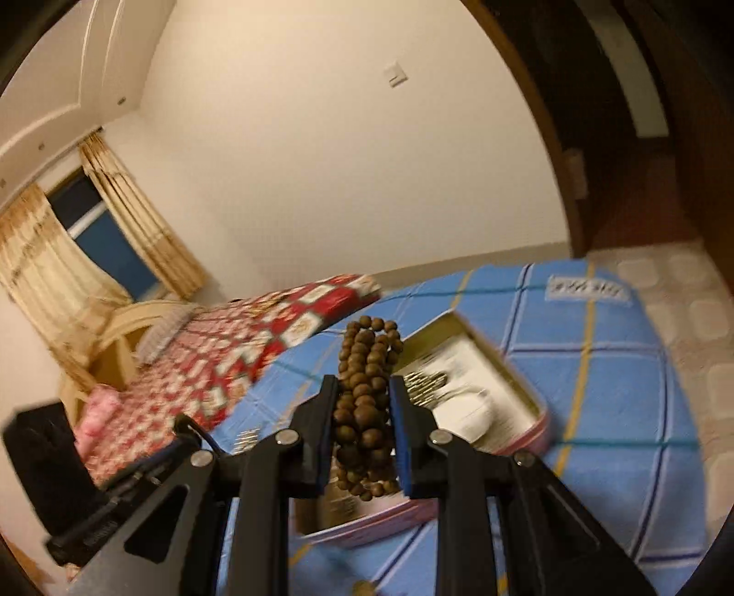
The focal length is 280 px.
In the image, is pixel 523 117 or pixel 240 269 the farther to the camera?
pixel 240 269

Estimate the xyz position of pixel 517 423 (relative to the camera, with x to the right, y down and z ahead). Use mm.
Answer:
(118, 82, 173)

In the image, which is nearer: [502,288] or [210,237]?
[502,288]

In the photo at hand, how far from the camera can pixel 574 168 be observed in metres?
1.162

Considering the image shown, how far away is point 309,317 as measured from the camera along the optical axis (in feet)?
1.877

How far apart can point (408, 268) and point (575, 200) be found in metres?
1.002

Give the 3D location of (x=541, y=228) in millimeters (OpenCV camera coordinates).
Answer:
(820, -381, 1029)

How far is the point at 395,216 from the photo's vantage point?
1390 millimetres

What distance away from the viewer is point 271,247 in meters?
2.087

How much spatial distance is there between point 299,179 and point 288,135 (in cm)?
27.7

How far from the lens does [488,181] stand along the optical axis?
3.327 ft

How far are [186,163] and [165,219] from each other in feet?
1.670

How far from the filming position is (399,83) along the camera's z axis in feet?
2.831

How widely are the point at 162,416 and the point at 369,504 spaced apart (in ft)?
2.477

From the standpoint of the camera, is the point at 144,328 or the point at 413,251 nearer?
the point at 413,251

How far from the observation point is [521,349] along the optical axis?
216 millimetres

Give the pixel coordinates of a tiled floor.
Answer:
(688, 284)

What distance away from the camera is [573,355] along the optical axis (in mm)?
176
